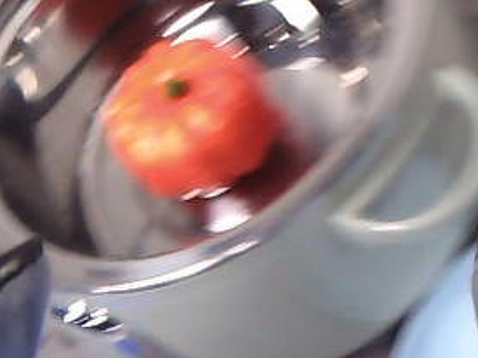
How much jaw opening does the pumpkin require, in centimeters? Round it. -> About 8 cm.
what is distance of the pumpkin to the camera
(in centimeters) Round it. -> About 35 cm.
